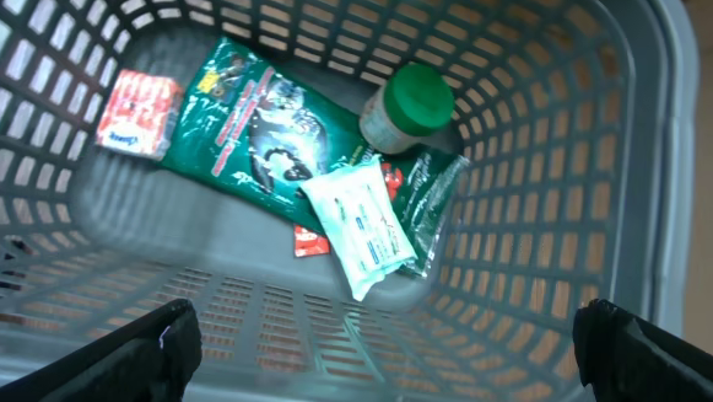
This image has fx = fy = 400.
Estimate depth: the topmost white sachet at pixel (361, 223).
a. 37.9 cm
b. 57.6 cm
a
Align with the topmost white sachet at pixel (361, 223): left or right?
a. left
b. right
a
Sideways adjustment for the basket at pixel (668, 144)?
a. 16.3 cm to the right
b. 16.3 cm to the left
a
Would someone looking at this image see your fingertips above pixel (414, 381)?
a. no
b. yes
b
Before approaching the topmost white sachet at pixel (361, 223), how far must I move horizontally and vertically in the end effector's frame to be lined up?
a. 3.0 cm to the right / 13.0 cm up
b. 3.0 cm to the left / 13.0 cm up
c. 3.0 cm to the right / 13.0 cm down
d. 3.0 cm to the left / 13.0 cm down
d
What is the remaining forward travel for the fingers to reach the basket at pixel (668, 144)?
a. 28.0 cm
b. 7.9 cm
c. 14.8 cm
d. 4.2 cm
c
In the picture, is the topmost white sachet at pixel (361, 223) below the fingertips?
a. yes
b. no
b
